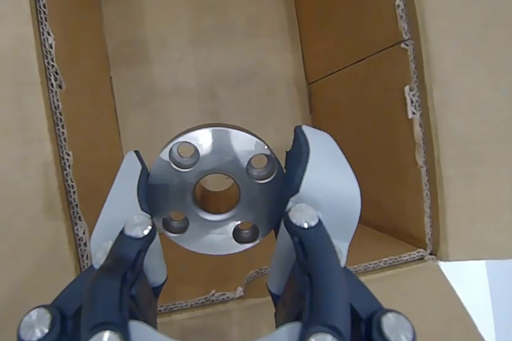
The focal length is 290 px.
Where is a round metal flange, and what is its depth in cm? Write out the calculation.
Position in the image: (207, 219)
Edges: (215, 125), (215, 254)
Size in the image = 254 - 125 = 129 px
Physical size ≈ 5.0 cm
Distance = focal length * physical size / size in the image = 290 * 5.0 / 129 = 11.2 cm
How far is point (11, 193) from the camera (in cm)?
14.9
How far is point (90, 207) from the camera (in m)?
0.184
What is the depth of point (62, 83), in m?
0.168
